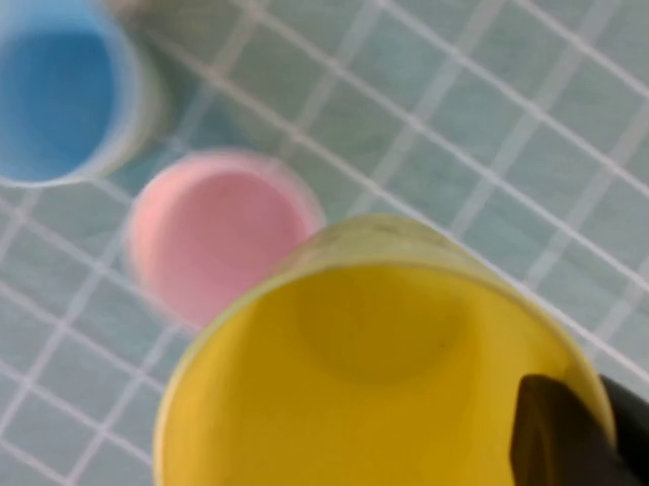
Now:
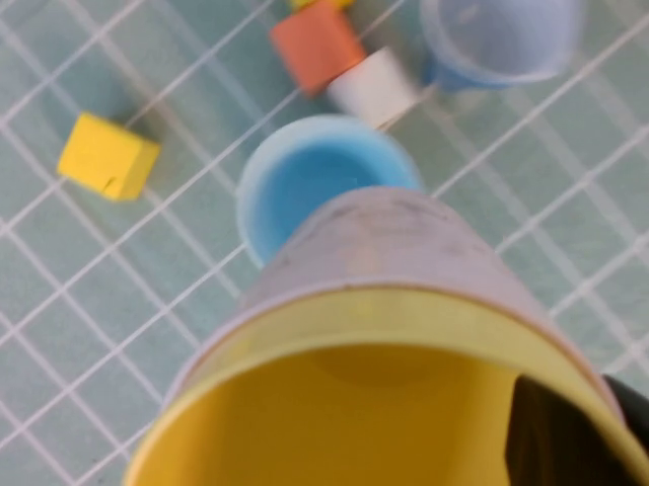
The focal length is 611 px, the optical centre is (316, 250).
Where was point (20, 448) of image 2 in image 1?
out of view
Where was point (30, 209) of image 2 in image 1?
out of view
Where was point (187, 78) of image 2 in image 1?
out of view
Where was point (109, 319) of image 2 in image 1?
out of view
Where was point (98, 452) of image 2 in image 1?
out of view
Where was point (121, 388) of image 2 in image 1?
out of view
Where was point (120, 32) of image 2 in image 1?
out of view
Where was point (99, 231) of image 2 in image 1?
out of view
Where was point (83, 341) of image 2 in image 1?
out of view
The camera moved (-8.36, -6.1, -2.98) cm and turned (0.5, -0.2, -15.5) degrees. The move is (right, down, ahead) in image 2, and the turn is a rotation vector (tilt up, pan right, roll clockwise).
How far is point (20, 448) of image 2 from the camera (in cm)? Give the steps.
Same point in image 1: out of view, so can't triangulate
Depth ≈ 37.7 cm
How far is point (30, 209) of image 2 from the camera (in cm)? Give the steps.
Same point in image 1: out of view, so can't triangulate
Depth ≈ 36.4 cm
